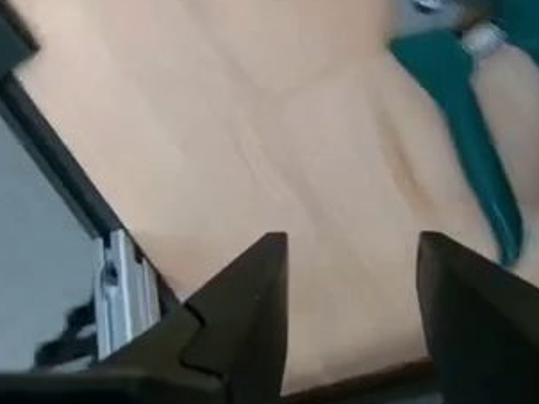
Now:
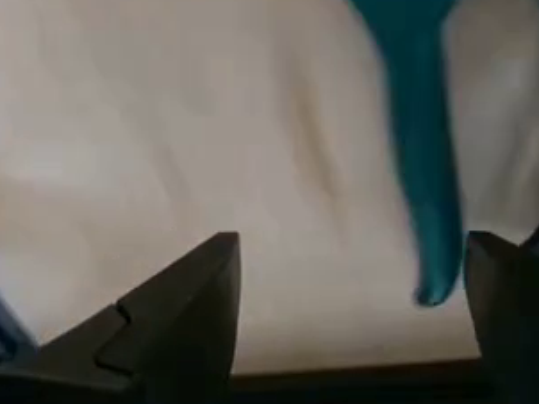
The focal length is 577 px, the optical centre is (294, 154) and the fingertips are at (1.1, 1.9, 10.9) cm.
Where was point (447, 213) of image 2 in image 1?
[507, 204]
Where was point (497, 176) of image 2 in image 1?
[535, 172]
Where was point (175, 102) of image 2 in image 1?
[315, 162]
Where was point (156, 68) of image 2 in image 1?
[300, 142]
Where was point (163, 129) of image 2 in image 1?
[308, 182]
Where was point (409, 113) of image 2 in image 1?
[466, 141]
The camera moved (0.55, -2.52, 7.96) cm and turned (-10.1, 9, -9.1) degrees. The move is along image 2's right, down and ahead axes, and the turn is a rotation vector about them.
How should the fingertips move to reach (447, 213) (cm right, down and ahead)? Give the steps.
Same point in image 1: (507, 204)
Lens distortion: small
With the camera's turn undone = (507, 204) rotated by (10.1, -9, 9.1) degrees = (406, 127)
Shift in y = 127 − 213 = -86 px
Pixels from centre = 127 − 154 = -27 px
Depth = (focal length × move down − pixels from centre × move ahead) ÷ shift = (577 × (-2.52) − (-27) × 7.96) ÷ (-86) = (-1454.04 − (-214.92)) ÷ (-86) = -1239.12 ÷ (-86) = 14.4 cm
Right of the camera = (x − centre x) × depth ÷ focal length = (447 − 294) × 14.4 ÷ 577 = 3.8 cm
Down from the camera = (y − centre y) × depth ÷ focal length = (213 − 154) × 14.4 ÷ 577 = 1.5 cm
Offset = (right, down, depth) − fingertips = (3.8, 1.5, 14.4) − (1.1, 1.9, 10.9) = (2.7, -0.4, 3.5) cm
Would the fingertips close on that exact spot? no
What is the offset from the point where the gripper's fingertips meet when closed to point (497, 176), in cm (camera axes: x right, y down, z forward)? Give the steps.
Same point in image 1: (535, 172)
Lens distortion: small
With the camera's turn undone = (535, 172) rotated by (10.1, -9, 9.1) degrees = (438, 101)
Shift in y = 101 − 176 = -75 px
Pixels from centre = 101 − 154 = -53 px
Depth = (focal length × move down − pixels from centre × move ahead) ÷ shift = (577 × (-2.52) − (-53) × 7.96) ÷ (-75) = (-1454.04 − (-421.88)) ÷ (-75) = -1032.16 ÷ (-75) = 13.8 cm
Right of the camera = (x − centre x) × depth ÷ focal length = (497 − 294) × 13.8 ÷ 577 = 4.9 cm
Down from the camera = (y − centre y) × depth ÷ focal length = (176 − 154) × 13.8 ÷ 577 = 0.5 cm
Offset = (right, down, depth) − fingertips = (4.9, 0.5, 13.8) − (1.1, 1.9, 10.9) = (3.8, -1.4, 2.9) cm
Would the fingertips close on that exact spot? no
